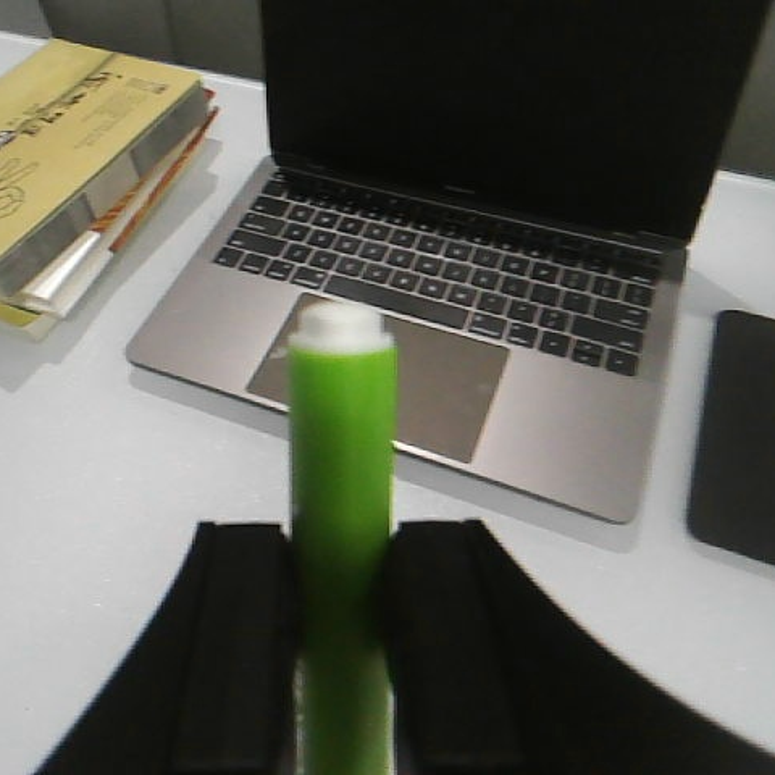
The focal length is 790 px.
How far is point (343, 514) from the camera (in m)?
0.108
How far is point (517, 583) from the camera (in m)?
0.097
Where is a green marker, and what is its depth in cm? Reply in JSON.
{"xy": [341, 347], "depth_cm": 10.1}
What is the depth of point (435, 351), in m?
0.473
